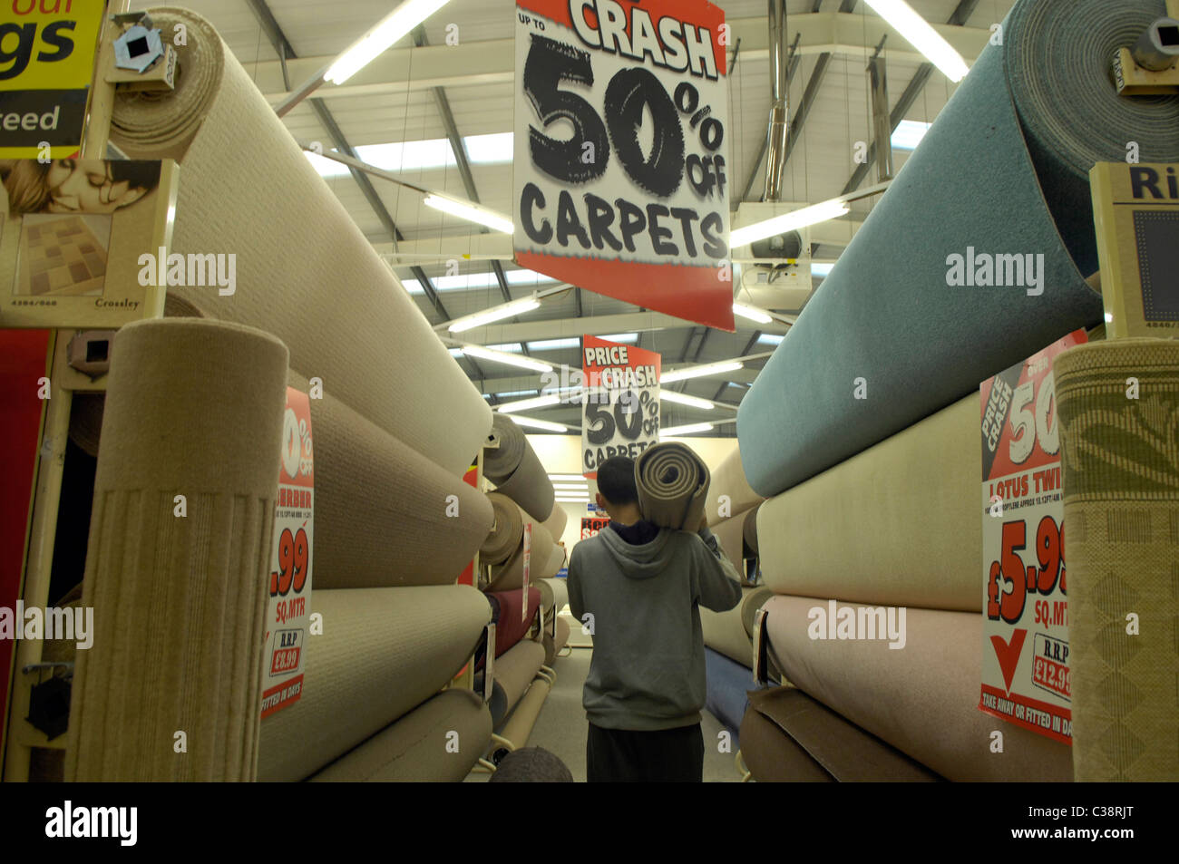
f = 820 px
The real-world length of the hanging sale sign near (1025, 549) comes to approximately 0.7 metres.
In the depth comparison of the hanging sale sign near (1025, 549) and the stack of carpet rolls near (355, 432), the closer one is the hanging sale sign.
